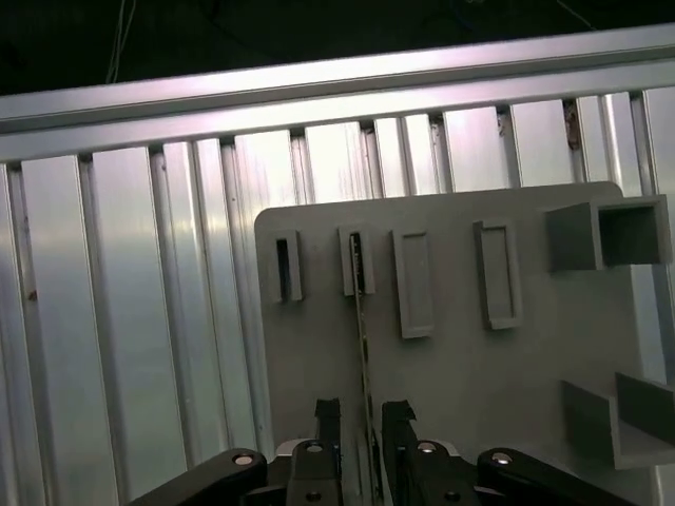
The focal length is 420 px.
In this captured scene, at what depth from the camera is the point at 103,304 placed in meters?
0.23

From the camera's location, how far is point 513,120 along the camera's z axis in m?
0.24

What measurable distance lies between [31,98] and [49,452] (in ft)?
0.65

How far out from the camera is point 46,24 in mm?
1066

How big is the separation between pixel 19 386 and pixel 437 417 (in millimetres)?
232

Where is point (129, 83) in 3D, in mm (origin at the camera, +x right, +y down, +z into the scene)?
(-117, -98, 232)

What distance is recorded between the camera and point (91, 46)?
3.495ft

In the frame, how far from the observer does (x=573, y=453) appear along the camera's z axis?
8.97 inches

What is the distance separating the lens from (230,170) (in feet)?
0.78

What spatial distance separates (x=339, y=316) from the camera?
0.741 ft

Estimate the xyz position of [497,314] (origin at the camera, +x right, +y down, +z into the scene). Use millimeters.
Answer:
(85, 30, 220)

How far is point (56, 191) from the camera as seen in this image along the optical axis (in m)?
0.23

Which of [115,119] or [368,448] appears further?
[115,119]

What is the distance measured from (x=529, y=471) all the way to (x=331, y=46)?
114.8 centimetres

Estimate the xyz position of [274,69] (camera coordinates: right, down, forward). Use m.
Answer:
(-0.035, -0.107, 0.236)

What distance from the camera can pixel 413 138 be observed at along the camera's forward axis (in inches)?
9.36

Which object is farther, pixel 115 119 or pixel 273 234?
pixel 115 119

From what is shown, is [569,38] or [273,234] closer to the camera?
[273,234]

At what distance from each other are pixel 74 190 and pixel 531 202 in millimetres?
256

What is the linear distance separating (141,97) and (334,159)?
0.11m

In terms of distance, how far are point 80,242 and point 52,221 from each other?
20 millimetres
